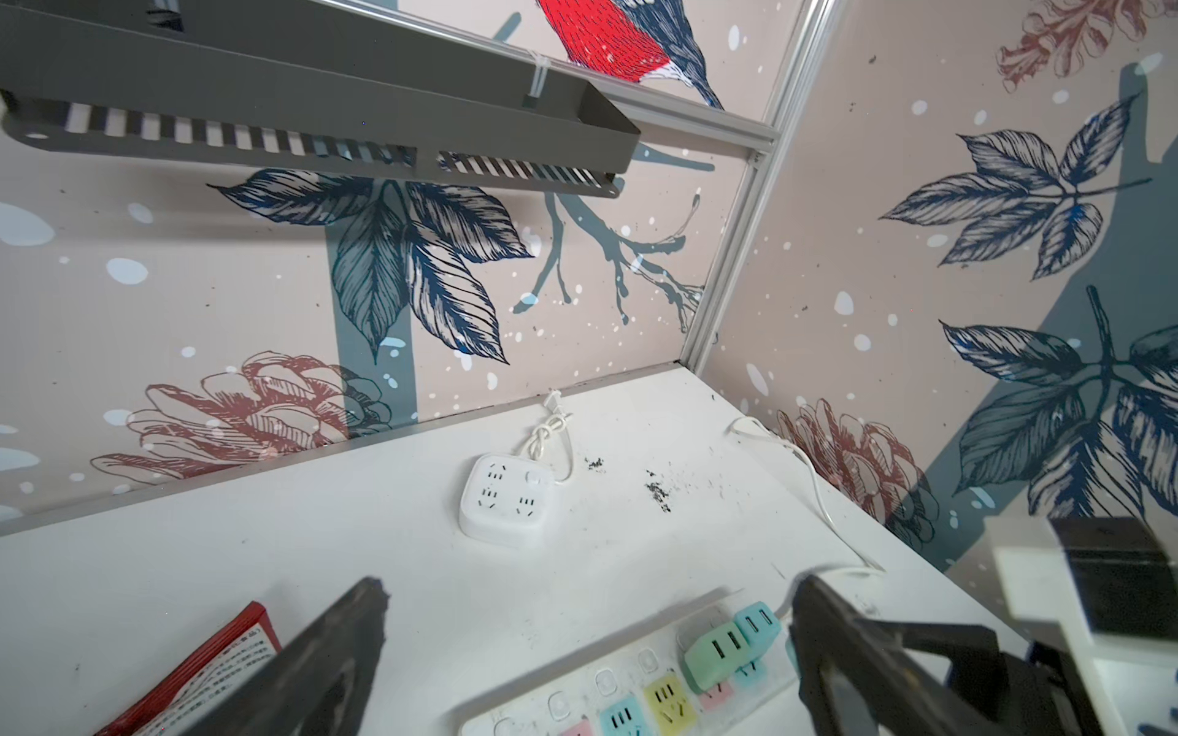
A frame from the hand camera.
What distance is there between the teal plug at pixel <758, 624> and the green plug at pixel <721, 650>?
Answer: 1.8 inches
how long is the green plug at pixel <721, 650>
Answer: 2.1 inches
